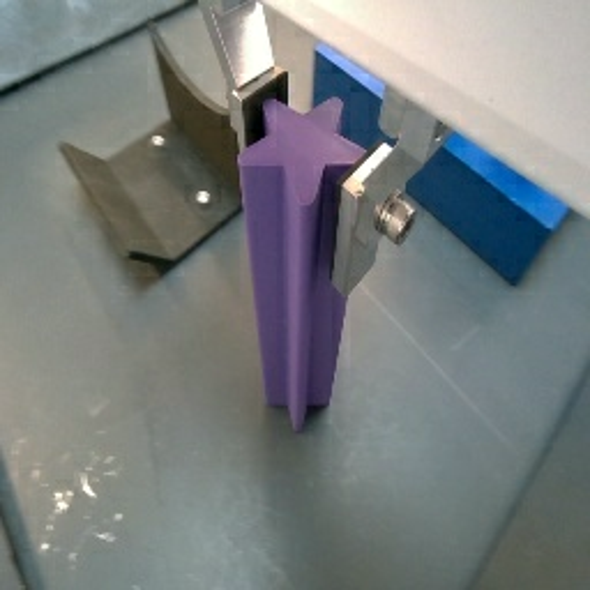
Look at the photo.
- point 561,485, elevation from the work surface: 1.8 centimetres
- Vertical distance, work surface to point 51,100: 0.0 centimetres
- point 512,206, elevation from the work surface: 4.5 centimetres
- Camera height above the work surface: 22.8 centimetres
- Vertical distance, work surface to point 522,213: 4.6 centimetres
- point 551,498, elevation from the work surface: 1.7 centimetres
